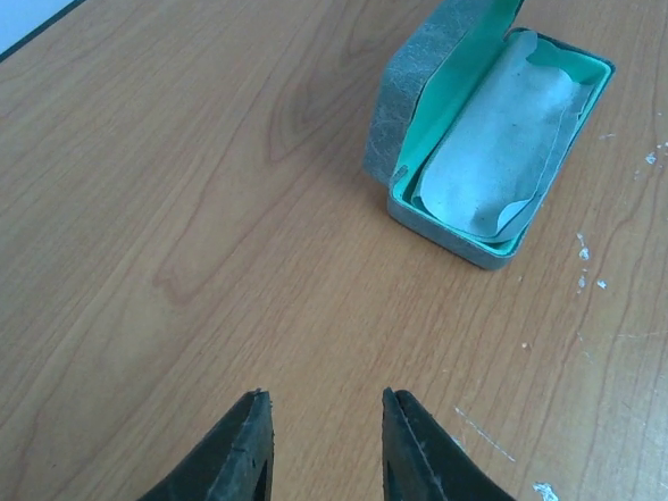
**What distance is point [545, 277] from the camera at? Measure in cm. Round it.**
around 21 cm

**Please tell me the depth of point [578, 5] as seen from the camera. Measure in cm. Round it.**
around 32 cm

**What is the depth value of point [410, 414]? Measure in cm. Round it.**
around 8 cm

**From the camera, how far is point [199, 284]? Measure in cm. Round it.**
around 21 cm

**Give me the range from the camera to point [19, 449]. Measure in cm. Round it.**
around 17 cm

